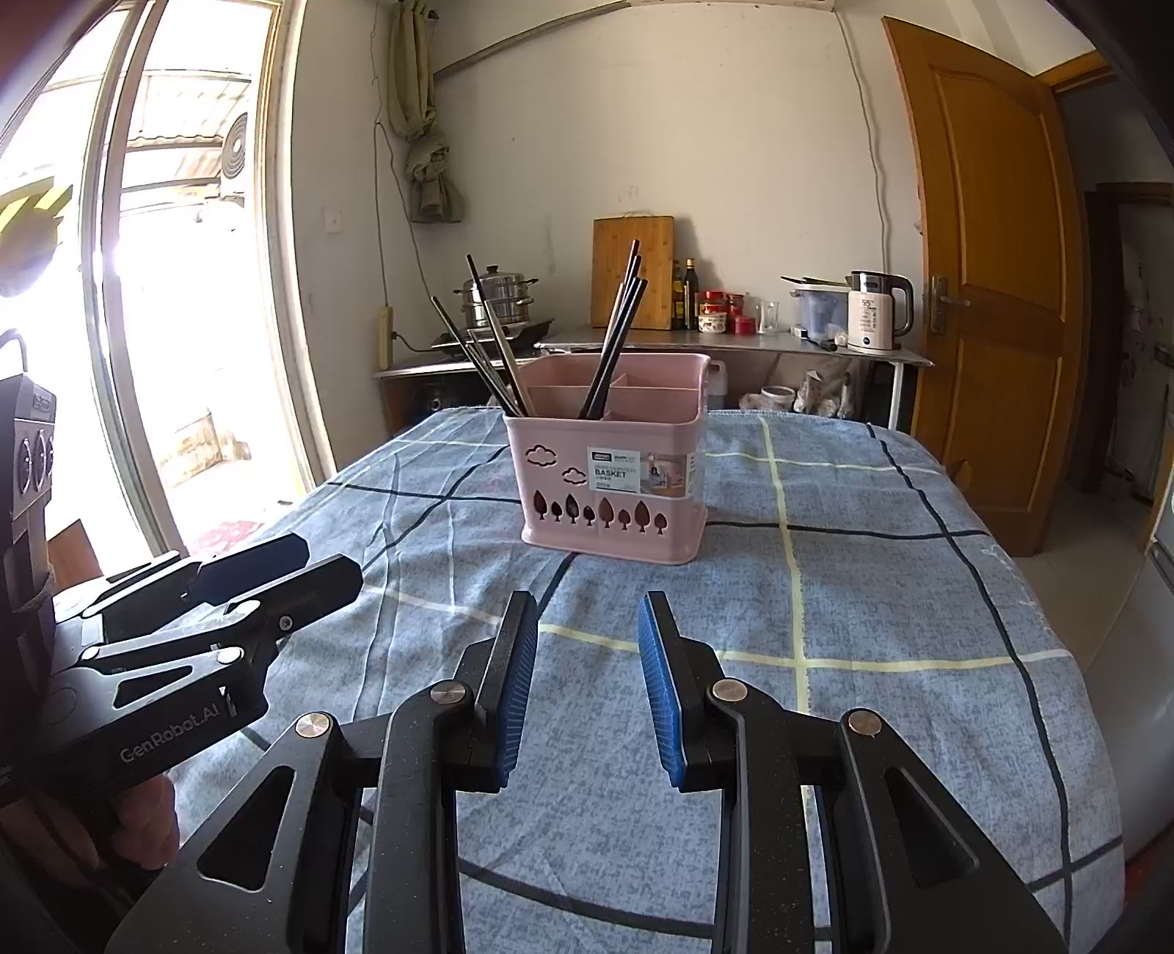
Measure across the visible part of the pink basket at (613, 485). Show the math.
Real span ≈ 14.3 cm
Edges: (512, 456), (703, 459)
Span in the image = √((703 − 512)² + (459 − 456)²) = 191 px
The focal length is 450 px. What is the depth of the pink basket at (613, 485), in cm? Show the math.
Distance = focal length × real span ÷ span in the image = 450 × 14.3 ÷ 191 = 33.7 cm
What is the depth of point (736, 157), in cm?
123.5
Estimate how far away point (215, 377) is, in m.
2.531
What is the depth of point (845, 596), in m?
0.263
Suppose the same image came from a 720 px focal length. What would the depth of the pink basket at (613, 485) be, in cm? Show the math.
Distance = focal length × real span ÷ span in the image = 720 × 14.3 ÷ 191 = 53.9 cm
